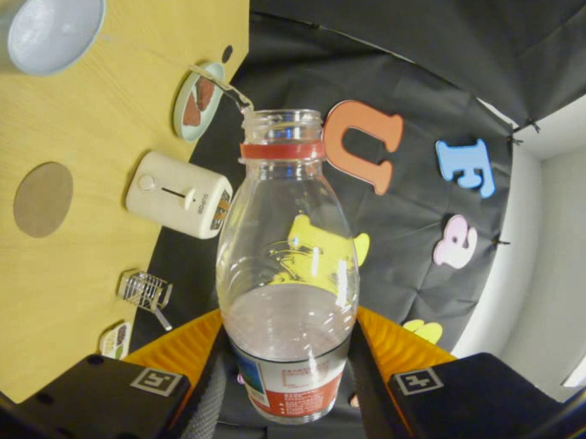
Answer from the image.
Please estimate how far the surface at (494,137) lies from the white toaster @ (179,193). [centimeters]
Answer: 145.0 cm
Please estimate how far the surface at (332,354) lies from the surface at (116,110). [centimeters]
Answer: 38.4 cm
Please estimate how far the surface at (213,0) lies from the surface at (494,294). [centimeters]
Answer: 185.4 cm
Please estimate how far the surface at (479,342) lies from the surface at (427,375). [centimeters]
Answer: 179.5 cm
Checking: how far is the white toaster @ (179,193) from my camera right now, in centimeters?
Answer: 41.0 cm
